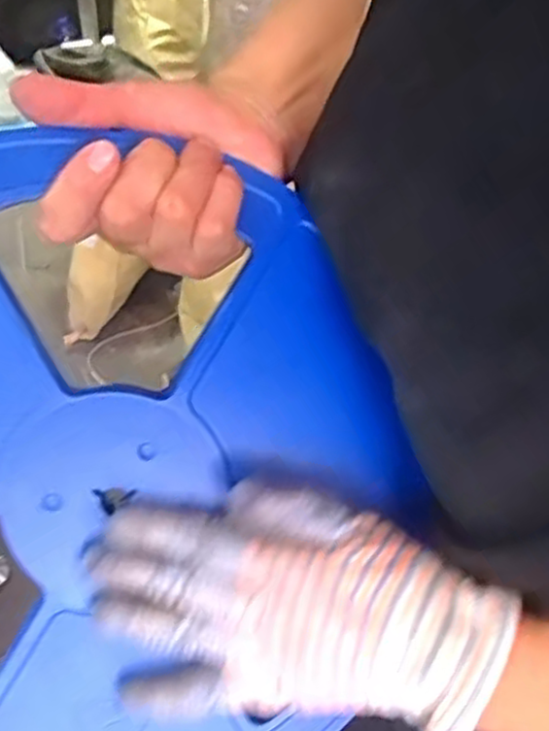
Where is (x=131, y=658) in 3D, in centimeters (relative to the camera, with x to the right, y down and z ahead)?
(-6.7, 13.9, 31.3)

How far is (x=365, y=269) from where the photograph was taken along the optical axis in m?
0.298

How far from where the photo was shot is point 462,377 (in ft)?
0.838

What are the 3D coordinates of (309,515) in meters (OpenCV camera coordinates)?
(0.015, 0.066, 0.301)

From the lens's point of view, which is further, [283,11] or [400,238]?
[283,11]

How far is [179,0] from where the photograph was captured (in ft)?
7.675

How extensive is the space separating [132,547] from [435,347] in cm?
15.1

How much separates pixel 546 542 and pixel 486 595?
0.053 m

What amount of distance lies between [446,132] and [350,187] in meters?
0.054

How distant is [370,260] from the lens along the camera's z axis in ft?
0.959

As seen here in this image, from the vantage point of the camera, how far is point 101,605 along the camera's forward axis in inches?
11.82

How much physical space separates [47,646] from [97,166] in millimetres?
210

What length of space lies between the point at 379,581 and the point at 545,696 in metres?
0.078

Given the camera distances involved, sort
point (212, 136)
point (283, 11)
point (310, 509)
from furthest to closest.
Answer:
1. point (283, 11)
2. point (212, 136)
3. point (310, 509)

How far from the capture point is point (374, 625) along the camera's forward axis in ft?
0.924

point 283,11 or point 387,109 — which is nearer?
point 387,109

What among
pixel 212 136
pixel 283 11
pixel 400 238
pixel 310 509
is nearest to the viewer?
pixel 400 238

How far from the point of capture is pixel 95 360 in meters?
1.716

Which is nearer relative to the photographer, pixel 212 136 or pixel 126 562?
pixel 126 562

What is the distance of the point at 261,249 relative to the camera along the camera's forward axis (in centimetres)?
34.3

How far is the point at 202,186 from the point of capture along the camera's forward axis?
1.052ft

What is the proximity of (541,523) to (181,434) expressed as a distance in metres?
0.158

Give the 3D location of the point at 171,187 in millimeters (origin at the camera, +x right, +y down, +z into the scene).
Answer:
(-44, -71, 314)
